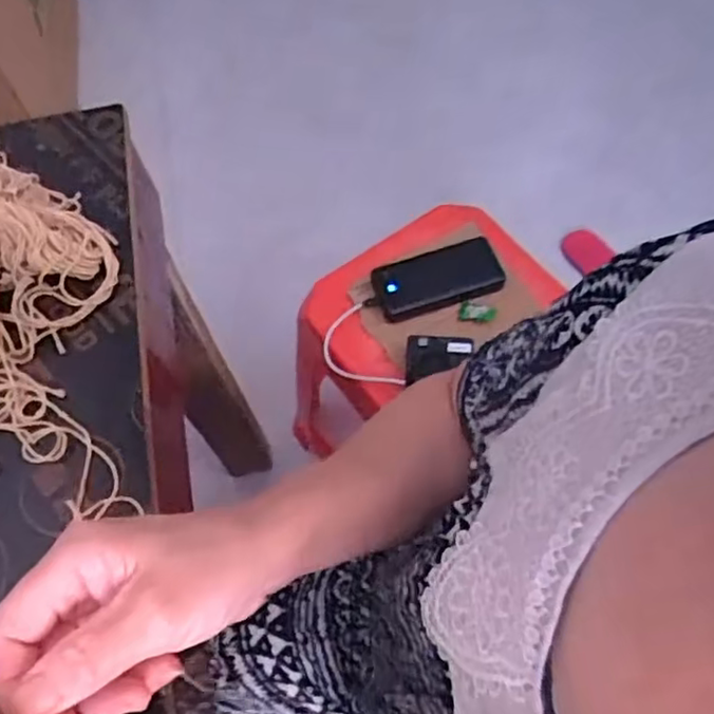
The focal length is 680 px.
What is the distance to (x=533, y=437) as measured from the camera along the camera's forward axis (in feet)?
1.000

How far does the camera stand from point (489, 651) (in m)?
0.282

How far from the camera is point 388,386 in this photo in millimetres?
799

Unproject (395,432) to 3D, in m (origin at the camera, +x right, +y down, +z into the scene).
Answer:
(0.023, 0.045, 0.411)

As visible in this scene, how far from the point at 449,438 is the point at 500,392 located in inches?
2.34

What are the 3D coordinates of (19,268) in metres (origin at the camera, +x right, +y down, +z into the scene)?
(-0.231, -0.060, 0.468)

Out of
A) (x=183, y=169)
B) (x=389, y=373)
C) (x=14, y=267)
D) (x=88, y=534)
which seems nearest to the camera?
(x=88, y=534)

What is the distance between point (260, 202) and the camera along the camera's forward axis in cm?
196.1

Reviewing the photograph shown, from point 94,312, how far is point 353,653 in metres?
0.336

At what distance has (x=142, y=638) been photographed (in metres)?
0.260

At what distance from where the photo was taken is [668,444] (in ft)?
0.809

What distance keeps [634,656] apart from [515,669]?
0.184 ft

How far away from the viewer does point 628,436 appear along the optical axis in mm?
258

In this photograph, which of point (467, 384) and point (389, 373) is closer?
point (467, 384)

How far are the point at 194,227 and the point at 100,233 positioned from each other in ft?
4.567

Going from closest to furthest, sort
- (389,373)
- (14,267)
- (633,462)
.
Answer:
1. (633,462)
2. (14,267)
3. (389,373)

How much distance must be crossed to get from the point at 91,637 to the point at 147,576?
0.095ft

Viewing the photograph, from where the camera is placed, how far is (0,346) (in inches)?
17.88

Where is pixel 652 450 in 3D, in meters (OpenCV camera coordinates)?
(0.108, 0.034, 0.250)

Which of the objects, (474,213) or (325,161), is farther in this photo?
(325,161)

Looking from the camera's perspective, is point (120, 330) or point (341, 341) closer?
point (120, 330)

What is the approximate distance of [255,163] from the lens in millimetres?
1939

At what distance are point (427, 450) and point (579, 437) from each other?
0.441 feet
